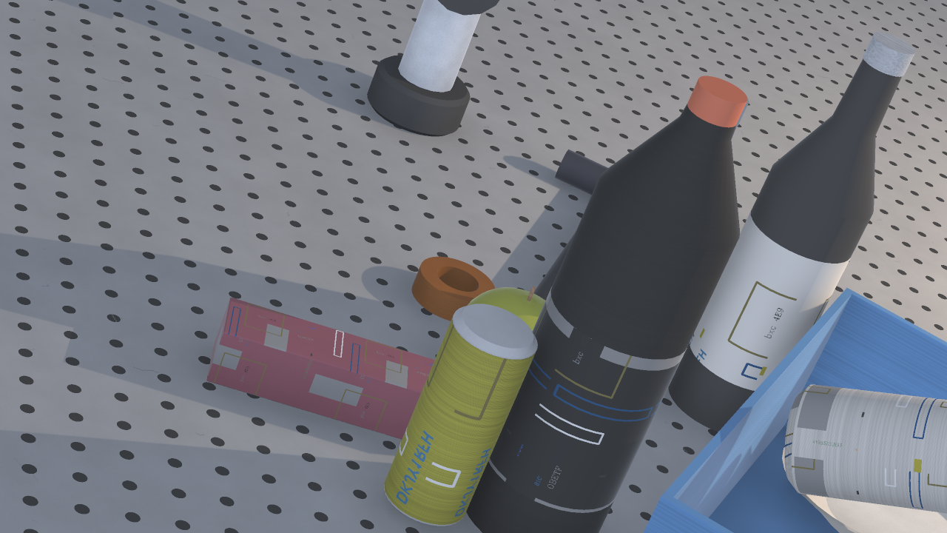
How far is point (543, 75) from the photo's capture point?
197.5 centimetres

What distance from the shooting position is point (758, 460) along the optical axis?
149.9 cm

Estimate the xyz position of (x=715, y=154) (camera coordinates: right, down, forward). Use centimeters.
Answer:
(13.6, -6.3, 120.2)

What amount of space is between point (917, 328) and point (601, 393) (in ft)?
1.12

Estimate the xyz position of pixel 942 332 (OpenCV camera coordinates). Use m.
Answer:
(0.395, 0.056, 1.800)

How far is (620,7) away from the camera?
220.9 cm

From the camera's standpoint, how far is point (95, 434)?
4.121 feet

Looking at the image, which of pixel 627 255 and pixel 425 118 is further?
pixel 425 118

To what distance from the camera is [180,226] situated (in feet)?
4.92

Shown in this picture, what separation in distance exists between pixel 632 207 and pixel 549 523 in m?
0.21

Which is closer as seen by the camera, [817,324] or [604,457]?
[604,457]

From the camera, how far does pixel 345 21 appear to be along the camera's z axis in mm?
1919

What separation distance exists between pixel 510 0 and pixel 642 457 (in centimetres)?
77.1

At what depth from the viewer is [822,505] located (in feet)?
4.41

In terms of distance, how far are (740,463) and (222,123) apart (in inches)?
19.96

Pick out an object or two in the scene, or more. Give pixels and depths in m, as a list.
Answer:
- can (459, 414): 1.253 m

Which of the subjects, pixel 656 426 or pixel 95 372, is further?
pixel 656 426

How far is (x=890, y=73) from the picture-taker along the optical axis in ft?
4.63
